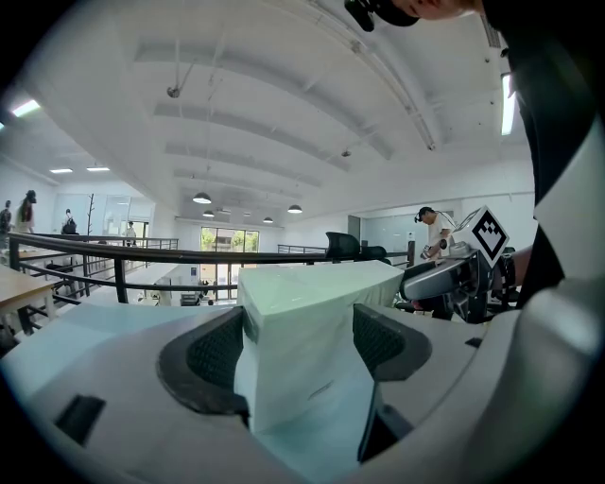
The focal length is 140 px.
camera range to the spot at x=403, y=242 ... 4.698 meters.
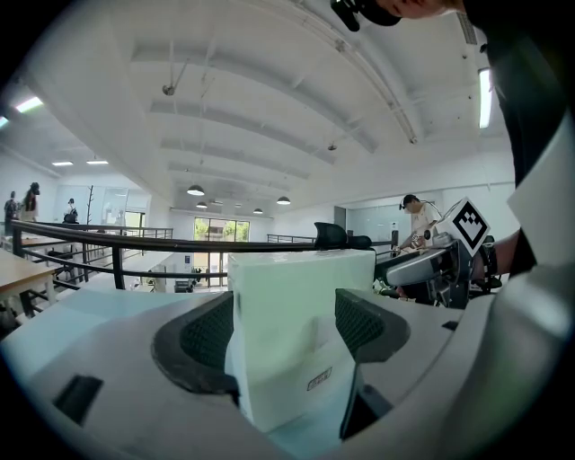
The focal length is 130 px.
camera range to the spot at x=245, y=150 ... 4.176 meters.
